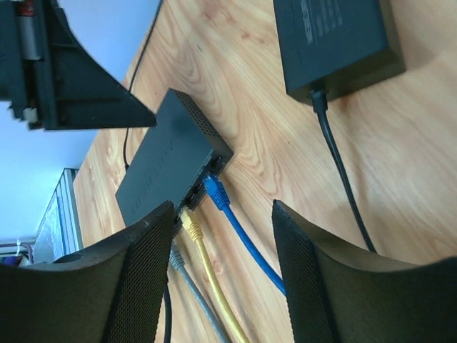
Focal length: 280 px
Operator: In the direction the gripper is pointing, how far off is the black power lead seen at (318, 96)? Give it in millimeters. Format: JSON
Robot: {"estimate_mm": 57}
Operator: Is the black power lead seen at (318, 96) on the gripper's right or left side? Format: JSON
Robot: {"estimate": "right"}
